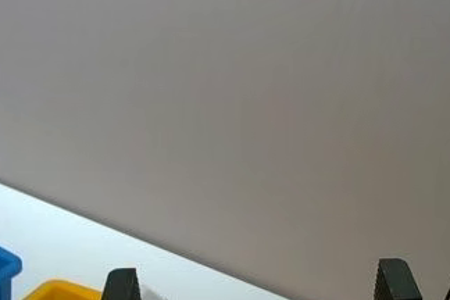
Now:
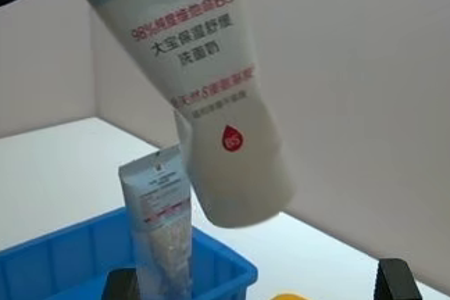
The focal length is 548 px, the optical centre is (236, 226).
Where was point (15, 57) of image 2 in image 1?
out of view
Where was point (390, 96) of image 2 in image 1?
[140, 83]
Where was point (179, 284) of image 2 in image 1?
out of view
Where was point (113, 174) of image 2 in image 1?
out of view
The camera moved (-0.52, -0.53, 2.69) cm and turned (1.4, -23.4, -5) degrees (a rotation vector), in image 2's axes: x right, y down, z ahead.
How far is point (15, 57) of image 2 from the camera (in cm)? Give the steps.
Same point in image 1: out of view, so can't triangulate
Depth ≈ 85.4 cm
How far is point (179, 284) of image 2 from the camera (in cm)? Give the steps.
Same point in image 1: out of view, so can't triangulate
Depth ≈ 49.3 cm
